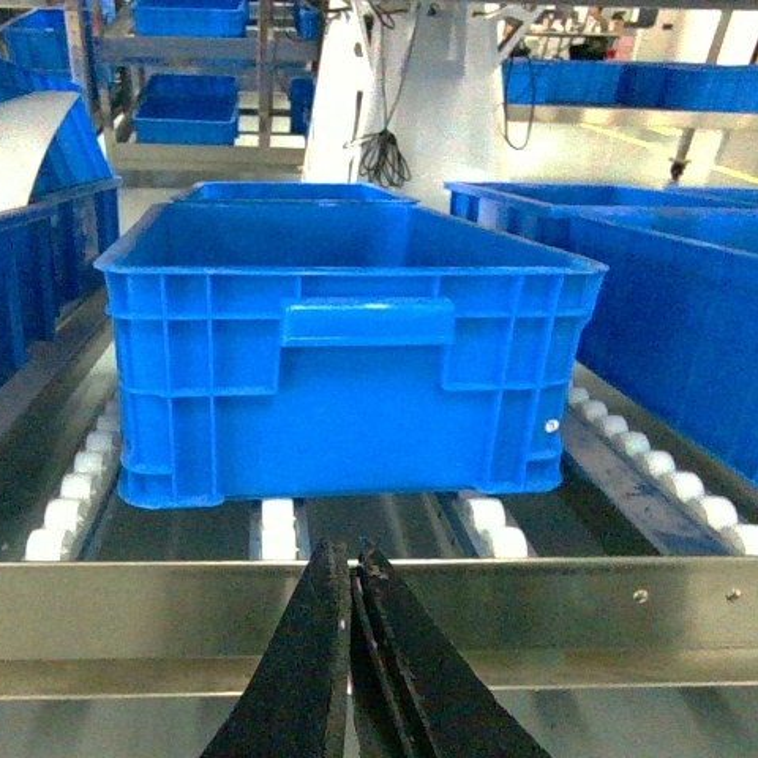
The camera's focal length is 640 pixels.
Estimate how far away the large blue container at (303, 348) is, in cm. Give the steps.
Physical size ≈ 29.5 cm
Edges: (117, 357), (579, 336)
Size in the image = √((579 - 117)² + (357 - 336)²) = 462 px
Depth = focal length × physical size / size in the image = 640 × 29.5 / 462 = 40.9 cm
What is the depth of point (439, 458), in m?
0.439
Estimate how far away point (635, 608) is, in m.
0.371
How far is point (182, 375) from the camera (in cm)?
39.2
